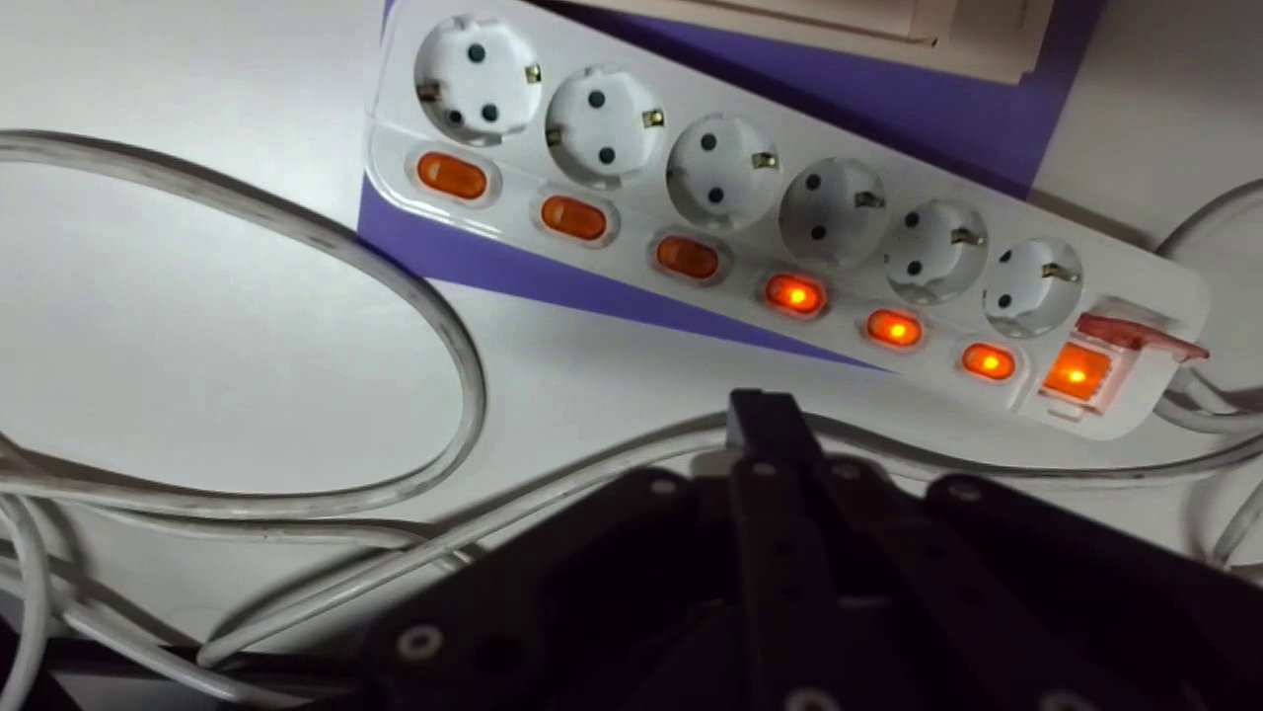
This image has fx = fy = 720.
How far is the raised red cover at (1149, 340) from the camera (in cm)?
27.3
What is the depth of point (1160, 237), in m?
0.314
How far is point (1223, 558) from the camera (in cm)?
34.8
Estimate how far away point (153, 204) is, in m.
0.265
